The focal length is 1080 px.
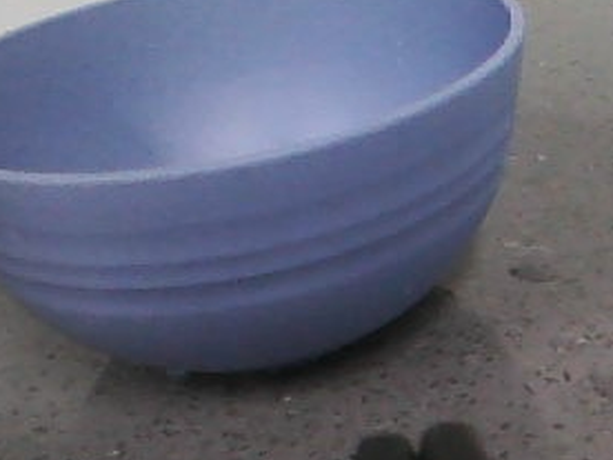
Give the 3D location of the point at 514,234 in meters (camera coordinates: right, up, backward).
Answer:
(0.061, -0.001, -0.315)

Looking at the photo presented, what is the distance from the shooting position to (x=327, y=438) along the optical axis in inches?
9.63

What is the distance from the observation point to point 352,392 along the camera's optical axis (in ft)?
0.851

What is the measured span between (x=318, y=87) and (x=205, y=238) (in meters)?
0.124

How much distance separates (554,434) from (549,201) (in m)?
0.114

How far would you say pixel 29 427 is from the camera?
271 millimetres

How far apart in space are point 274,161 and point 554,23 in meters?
0.314

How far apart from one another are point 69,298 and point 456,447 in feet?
0.460

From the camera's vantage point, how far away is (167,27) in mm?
326

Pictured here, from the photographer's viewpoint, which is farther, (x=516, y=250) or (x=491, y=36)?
(x=516, y=250)

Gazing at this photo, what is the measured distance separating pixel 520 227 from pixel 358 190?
11.9 centimetres

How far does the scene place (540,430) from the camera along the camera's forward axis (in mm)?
234

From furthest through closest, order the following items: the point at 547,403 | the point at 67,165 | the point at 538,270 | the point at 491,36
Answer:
the point at 67,165, the point at 538,270, the point at 491,36, the point at 547,403

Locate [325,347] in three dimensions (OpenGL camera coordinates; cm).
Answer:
(0.4, -2.7, -24.9)

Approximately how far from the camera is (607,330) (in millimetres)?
263

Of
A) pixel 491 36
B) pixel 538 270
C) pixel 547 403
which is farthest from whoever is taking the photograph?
pixel 538 270

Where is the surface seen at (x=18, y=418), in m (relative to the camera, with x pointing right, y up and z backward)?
(-0.069, -0.046, -0.276)

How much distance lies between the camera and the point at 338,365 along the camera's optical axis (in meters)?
0.270

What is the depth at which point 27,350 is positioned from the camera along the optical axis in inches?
12.04

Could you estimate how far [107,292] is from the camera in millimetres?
225

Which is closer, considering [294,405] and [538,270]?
[294,405]

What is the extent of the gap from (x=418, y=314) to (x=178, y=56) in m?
0.109
